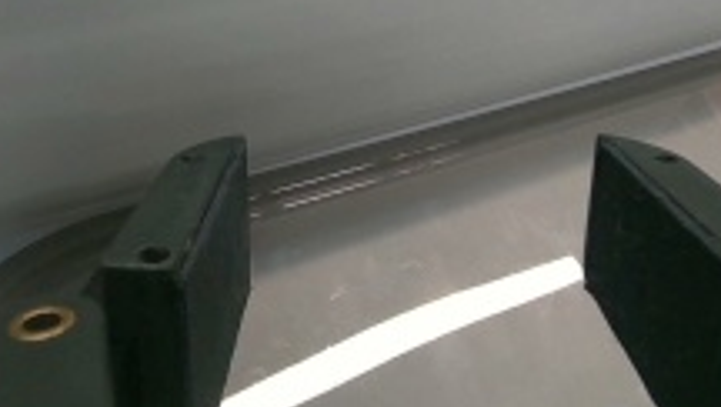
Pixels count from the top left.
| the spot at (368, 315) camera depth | 153 mm |
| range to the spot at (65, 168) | 129 mm |
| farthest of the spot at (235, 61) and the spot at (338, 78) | the spot at (338, 78) |
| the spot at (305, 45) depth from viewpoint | 131 mm |
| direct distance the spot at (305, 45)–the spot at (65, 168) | 49 mm |
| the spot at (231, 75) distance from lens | 128 mm |
